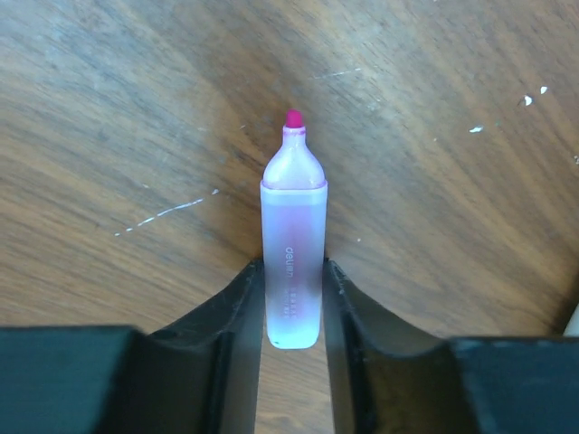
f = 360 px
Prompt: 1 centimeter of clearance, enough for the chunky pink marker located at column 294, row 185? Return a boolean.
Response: False

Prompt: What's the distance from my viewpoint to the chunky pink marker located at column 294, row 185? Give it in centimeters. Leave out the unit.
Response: 12.0

